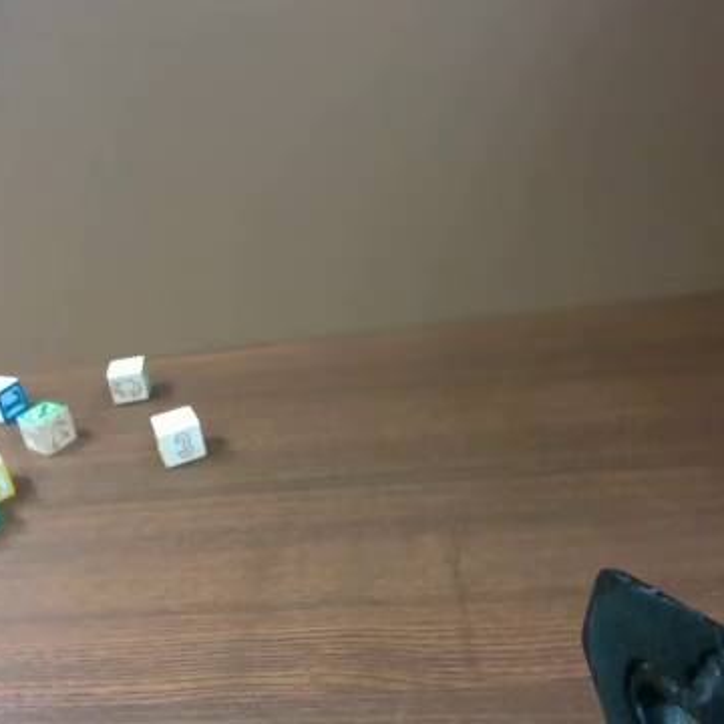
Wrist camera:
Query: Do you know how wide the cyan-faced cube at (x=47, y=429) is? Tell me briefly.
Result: Something like 4.0 cm.
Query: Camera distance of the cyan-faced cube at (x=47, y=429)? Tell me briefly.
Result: Maybe 50.9 cm.
